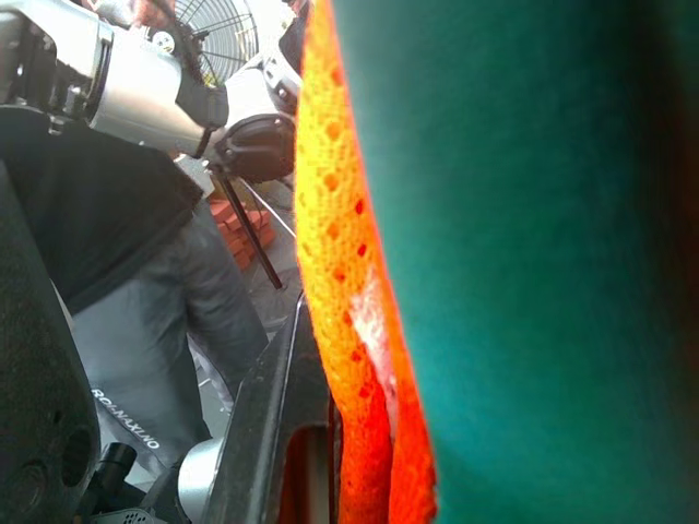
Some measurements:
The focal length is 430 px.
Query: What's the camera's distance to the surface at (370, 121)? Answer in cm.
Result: 5.9 cm
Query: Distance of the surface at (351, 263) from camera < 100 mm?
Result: Yes
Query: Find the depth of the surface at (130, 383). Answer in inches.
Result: 25.9 in
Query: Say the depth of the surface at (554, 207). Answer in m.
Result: 0.053 m
